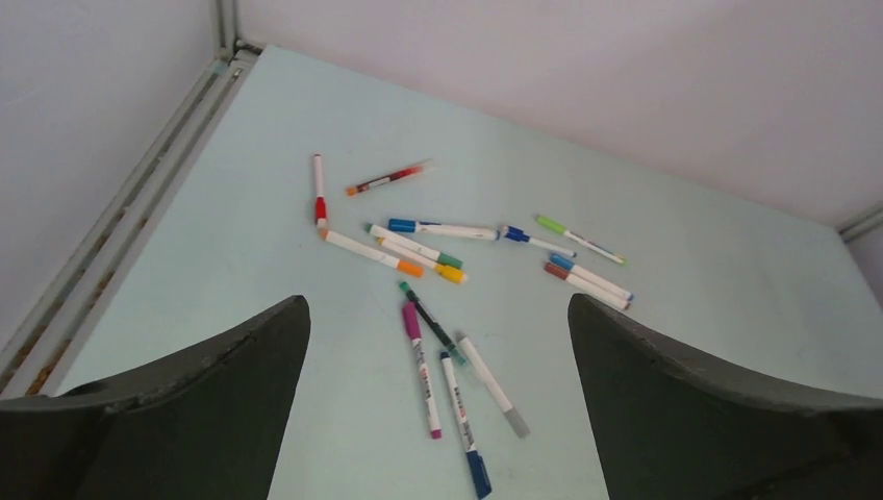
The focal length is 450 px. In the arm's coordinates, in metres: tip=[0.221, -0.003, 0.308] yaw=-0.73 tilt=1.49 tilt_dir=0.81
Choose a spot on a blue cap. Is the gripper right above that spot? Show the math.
Blue cap: at (403, 226)
Going straight down, the gripper lands at: (341, 463)
Offset right in the picture ≈ 0.040 m
Offset up in the picture ≈ 0.261 m
Picture right, in the arm's axes = (cos(yaw), sin(yaw)) = (cos(-0.73), sin(-0.73)) = (0.745, -0.667)
Picture up, in the arm's axes = (-sin(yaw), cos(yaw)) = (0.667, 0.745)
Move = offset right * picture right + offset up * picture up = 0.040 * (0.745, -0.667) + 0.261 * (0.667, 0.745) = (0.204, 0.168) m
Goal = tip + move = (0.221, -0.003) + (0.204, 0.168) = (0.425, 0.165) m
Distance to move = sqrt(0.204^2 + 0.168^2) = 0.264 m
Lined up (within 0.02 m)? 0.264 >= 0.02, so no
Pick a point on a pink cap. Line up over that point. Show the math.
Pink cap: at (409, 311)
Going straight down, the gripper lands at: (341, 463)
Offset right in the picture ≈ 0.054 m
Offset up in the picture ≈ 0.151 m
Picture right, in the arm's axes = (cos(yaw), sin(yaw)) = (cos(-0.73), sin(-0.73)) = (0.745, -0.667)
Picture up, in the arm's axes = (-sin(yaw), cos(yaw)) = (0.667, 0.745)
Move = offset right * picture right + offset up * picture up = 0.054 * (0.745, -0.667) + 0.151 * (0.667, 0.745) = (0.141, 0.076) m
Goal = tip + move = (0.221, -0.003) + (0.141, 0.076) = (0.362, 0.073) m
Distance to move = sqrt(0.141^2 + 0.076^2) = 0.160 m
Already lined up (within 0.02 m)? 0.160 >= 0.02, so no
